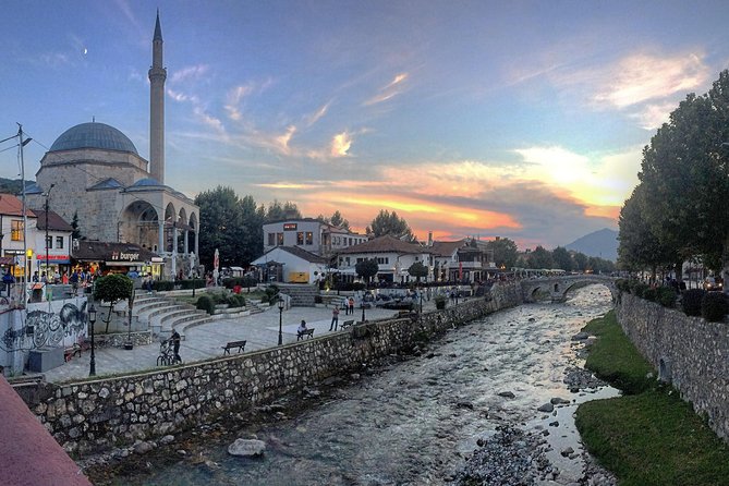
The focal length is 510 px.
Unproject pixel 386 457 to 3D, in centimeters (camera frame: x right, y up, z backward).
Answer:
(66, -648, -1541)

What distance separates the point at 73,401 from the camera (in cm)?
1442

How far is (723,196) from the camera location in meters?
18.4

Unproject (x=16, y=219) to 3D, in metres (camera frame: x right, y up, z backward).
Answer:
(-24.71, 1.67, -36.19)

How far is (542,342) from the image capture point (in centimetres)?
3841

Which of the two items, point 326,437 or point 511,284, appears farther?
point 511,284

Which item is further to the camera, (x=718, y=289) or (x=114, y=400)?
(x=718, y=289)

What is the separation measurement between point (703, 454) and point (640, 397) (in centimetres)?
648

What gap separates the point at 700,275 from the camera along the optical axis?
238ft

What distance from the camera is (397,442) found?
651 inches

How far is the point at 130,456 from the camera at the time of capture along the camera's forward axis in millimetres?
14570

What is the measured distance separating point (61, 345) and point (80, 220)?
1945 inches

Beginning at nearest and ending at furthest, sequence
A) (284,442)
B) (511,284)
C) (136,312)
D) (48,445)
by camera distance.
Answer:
(48,445) < (284,442) < (136,312) < (511,284)

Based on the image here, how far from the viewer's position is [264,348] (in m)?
23.0

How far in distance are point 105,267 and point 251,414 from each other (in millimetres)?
32686

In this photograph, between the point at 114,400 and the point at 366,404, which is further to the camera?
the point at 366,404

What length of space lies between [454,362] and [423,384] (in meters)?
6.03

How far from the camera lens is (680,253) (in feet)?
90.5

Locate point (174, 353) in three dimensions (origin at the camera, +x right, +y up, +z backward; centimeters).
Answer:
(-709, -414, -1905)

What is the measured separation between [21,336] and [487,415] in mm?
16955

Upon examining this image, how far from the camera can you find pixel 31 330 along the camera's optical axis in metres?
17.9

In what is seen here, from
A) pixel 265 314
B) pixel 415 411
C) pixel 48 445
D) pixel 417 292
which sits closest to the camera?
pixel 48 445

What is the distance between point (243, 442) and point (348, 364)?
12796 millimetres
